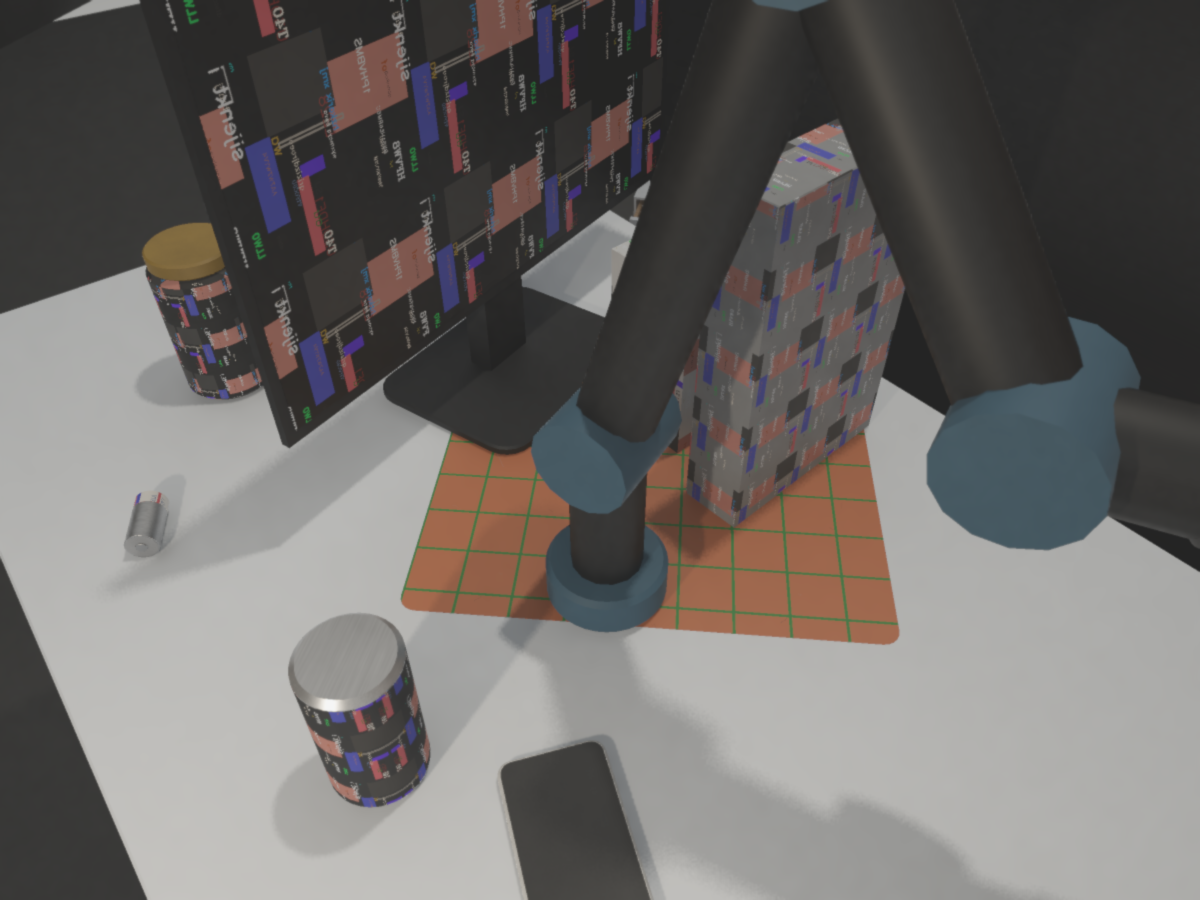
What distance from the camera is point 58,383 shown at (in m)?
0.900

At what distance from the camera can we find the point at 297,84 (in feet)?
1.870

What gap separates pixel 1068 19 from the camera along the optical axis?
899mm

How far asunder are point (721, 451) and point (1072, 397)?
374 millimetres

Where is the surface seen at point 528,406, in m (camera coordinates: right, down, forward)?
(-0.066, -0.040, 0.858)

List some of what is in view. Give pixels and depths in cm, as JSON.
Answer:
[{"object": "monitor", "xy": [413, 189], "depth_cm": 69.2}, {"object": "battery", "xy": [146, 524], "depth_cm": 73.2}]

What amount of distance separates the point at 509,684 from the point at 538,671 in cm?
2.3

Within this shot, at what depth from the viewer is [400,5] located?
61.4 centimetres

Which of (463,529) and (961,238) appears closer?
(961,238)

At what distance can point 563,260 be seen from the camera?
3.479 feet

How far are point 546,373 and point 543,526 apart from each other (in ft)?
0.620

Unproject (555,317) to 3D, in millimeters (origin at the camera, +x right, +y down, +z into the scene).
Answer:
(-46, -137, 961)

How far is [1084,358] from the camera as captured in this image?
0.379m

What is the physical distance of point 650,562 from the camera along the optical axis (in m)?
0.690

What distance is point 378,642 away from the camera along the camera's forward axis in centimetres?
53.4

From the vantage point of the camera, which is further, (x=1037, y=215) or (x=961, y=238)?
(x=1037, y=215)

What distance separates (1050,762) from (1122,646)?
124 millimetres

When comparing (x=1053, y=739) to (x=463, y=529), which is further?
(x=463, y=529)
